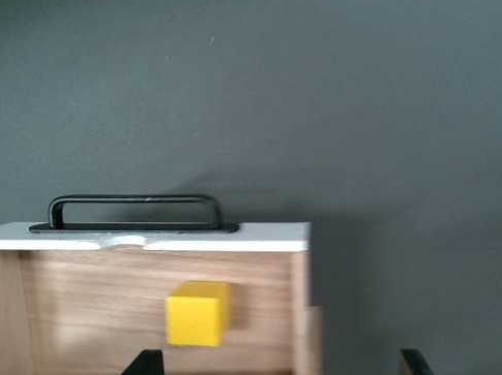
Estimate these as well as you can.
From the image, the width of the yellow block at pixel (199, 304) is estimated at 6 centimetres.
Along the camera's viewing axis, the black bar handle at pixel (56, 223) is 36 centimetres out.
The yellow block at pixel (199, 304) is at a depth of 36 centimetres.
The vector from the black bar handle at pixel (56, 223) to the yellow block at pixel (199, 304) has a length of 15 centimetres.
